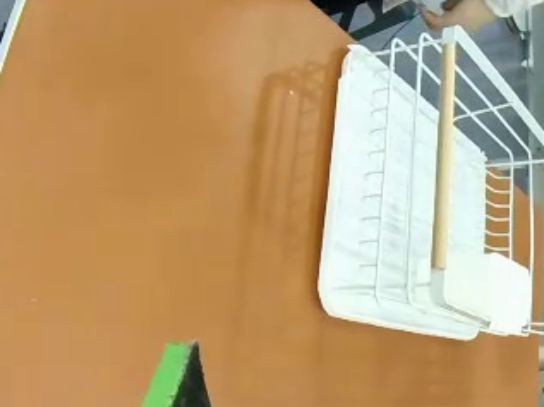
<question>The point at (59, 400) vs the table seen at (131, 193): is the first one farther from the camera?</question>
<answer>no</answer>
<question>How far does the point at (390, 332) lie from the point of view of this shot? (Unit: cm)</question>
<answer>74.2 cm</answer>
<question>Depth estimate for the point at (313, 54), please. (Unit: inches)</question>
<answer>26.1 in</answer>
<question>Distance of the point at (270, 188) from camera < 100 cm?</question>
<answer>yes</answer>
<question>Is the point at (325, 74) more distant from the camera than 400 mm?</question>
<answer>yes</answer>
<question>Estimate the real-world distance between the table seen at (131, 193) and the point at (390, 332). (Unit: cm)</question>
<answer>40.6 cm</answer>
